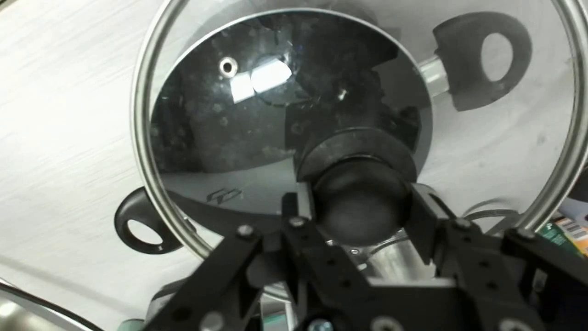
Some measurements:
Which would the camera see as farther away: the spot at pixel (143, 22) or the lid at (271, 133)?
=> The spot at pixel (143, 22).
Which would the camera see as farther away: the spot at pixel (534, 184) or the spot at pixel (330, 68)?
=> The spot at pixel (534, 184).
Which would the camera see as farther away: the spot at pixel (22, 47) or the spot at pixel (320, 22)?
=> The spot at pixel (22, 47).
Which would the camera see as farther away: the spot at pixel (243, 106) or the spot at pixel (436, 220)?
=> The spot at pixel (243, 106).
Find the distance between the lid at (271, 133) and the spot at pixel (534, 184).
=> Roughly 0.485 metres.
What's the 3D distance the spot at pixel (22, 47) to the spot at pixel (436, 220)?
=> Roughly 0.397 metres.
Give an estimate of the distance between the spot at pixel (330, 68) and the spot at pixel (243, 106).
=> Roughly 0.054 metres.
